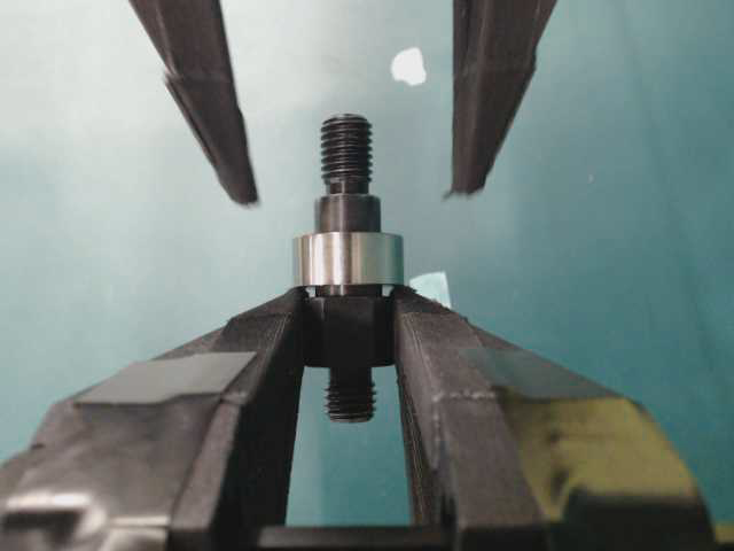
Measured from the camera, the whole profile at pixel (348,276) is fifteen centimetres away.
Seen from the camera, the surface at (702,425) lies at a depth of twenty-one centimetres.
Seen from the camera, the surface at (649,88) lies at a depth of twenty-five centimetres.
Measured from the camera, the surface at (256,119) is twenty-seven centimetres away.
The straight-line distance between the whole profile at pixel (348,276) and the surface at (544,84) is fourteen centimetres.
